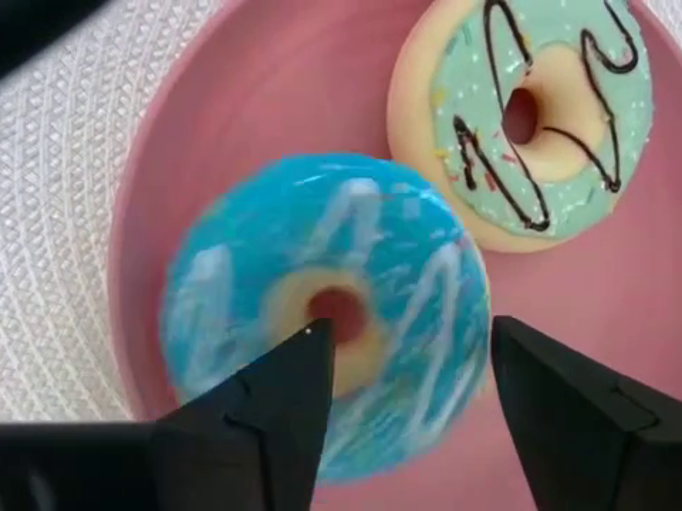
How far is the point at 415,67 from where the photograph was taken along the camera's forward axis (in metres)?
0.117

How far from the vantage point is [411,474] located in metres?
0.146

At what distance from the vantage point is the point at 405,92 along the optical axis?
0.118m

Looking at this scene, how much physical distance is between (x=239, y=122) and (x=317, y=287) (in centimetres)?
5.8

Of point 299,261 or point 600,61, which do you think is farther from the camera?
point 600,61

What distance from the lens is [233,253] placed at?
0.100m

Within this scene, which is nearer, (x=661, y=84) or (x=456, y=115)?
(x=456, y=115)

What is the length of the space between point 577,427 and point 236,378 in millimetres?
53

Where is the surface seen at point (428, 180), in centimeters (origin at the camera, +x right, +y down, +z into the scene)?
(2.1, -1.7, 10.7)

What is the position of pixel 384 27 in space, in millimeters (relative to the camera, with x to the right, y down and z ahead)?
(13, -66, 132)

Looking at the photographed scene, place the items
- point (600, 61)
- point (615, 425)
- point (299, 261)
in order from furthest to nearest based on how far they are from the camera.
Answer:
point (600, 61) → point (299, 261) → point (615, 425)

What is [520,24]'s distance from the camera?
0.116 m

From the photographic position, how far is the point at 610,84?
0.123 meters

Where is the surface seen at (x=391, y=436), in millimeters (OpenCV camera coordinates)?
(12, 44, 111)

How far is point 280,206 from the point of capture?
0.100 metres

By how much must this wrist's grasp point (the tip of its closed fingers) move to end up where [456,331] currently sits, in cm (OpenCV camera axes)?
(0.9, -0.2, 0.0)

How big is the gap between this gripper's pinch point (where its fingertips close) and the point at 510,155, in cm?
5.5

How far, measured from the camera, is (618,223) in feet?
0.517

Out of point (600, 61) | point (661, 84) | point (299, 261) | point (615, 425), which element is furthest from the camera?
point (661, 84)

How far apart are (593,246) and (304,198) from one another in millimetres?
114

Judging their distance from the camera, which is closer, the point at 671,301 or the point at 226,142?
the point at 226,142

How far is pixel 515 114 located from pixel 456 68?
3.2cm

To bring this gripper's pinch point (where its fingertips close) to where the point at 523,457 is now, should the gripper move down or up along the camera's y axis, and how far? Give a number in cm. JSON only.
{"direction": "down", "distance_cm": 1.9}

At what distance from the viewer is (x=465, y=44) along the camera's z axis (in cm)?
11.4

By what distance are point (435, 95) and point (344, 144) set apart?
32 mm

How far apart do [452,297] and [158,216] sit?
83 millimetres

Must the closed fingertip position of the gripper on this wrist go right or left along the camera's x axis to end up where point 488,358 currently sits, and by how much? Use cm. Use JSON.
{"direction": "right", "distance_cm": 1.9}
